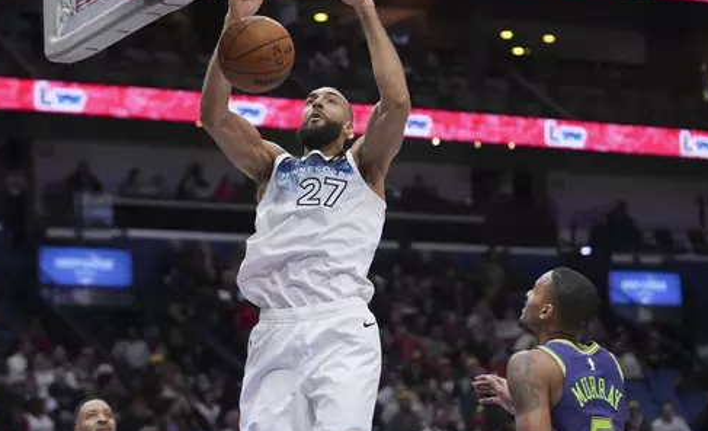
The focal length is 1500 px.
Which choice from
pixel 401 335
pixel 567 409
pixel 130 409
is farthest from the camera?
pixel 401 335

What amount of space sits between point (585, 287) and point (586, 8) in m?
19.1

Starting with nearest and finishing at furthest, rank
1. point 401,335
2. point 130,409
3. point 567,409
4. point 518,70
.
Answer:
point 567,409 → point 130,409 → point 401,335 → point 518,70

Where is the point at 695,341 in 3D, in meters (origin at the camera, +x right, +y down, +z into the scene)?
(4.60, 1.69, 20.32)

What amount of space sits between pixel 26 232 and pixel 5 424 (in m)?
5.08

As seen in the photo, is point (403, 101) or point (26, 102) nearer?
point (403, 101)

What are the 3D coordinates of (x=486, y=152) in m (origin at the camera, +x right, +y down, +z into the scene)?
(1.89, -0.90, 21.46)

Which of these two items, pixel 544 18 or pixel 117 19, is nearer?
pixel 117 19

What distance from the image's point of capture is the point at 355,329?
5174 millimetres

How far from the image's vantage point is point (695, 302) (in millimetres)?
21745

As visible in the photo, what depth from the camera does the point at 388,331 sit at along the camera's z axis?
17.1m

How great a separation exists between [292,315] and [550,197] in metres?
18.0

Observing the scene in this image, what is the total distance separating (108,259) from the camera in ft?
59.5

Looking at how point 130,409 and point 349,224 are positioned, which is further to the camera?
point 130,409

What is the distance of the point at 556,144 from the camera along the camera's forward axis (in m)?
19.3

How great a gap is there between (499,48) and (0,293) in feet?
30.0

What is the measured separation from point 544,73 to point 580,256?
2.65m

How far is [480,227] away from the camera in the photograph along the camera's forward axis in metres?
21.0

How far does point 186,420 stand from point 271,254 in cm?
912

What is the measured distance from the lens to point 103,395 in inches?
545

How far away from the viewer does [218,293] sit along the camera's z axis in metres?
17.4

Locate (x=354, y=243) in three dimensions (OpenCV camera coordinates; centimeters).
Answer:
(0, 10, 528)

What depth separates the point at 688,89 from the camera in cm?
2347
